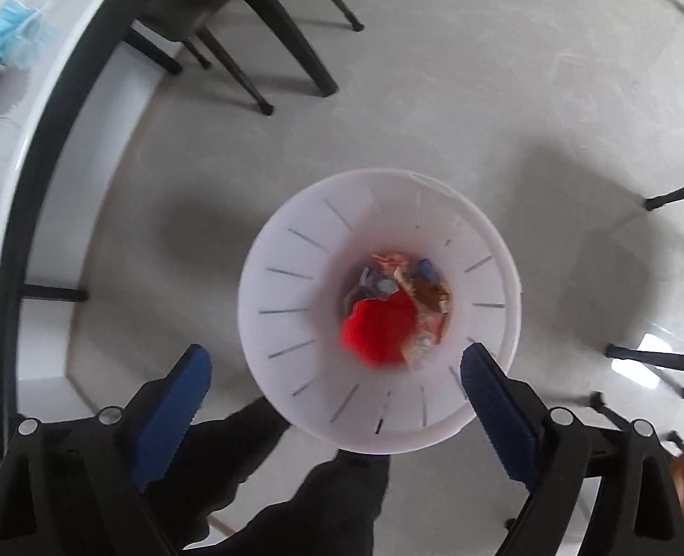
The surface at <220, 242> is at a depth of 92 cm.
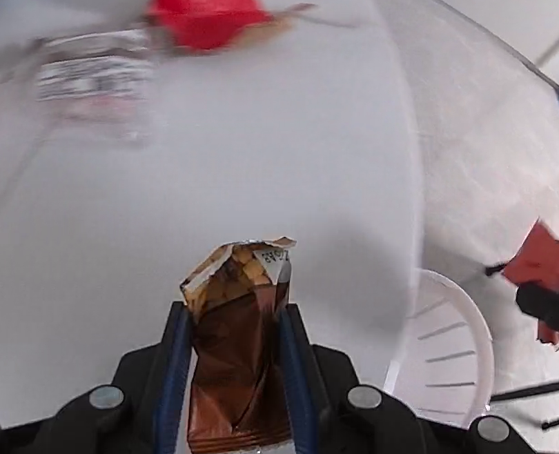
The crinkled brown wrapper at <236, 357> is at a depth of 11 cm.
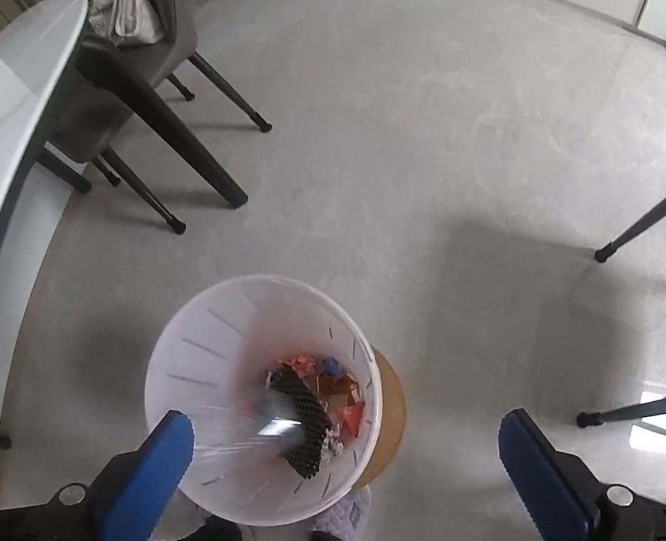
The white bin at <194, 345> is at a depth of 43 cm.
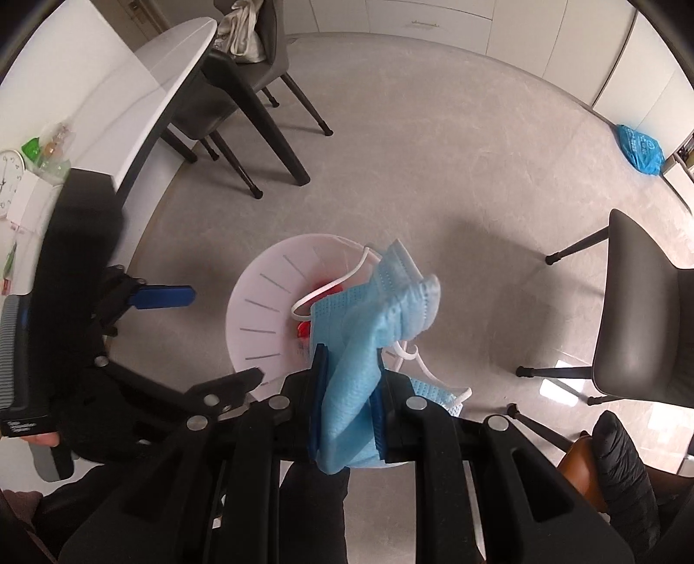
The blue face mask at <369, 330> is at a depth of 10 cm.
